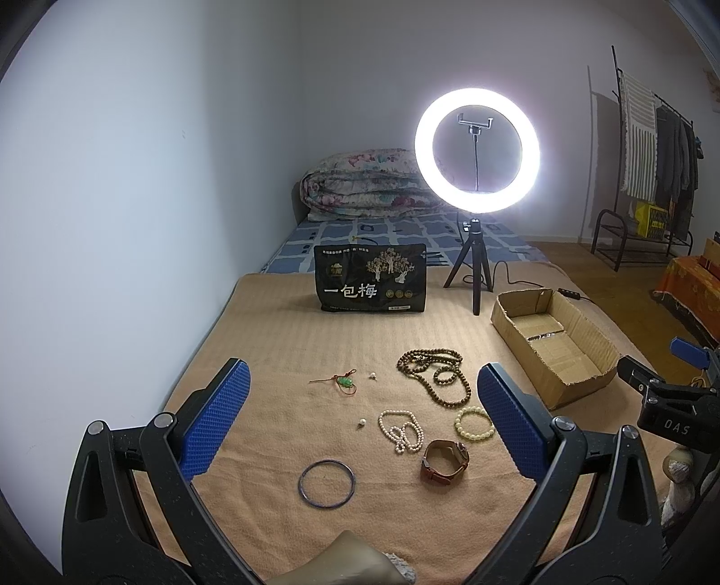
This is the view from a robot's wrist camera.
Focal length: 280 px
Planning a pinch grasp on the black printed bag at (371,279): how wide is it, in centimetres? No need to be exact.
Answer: About 14 centimetres, judging by the image.
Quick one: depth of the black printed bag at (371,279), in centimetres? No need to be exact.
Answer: It's 58 centimetres away.
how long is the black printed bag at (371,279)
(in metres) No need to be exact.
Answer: Around 0.24 metres long.
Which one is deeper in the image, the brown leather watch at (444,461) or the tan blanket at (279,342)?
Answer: My answer is the tan blanket.
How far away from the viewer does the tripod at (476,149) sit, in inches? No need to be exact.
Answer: Around 19 inches.
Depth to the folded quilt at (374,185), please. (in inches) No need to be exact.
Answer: Approximately 49 inches.
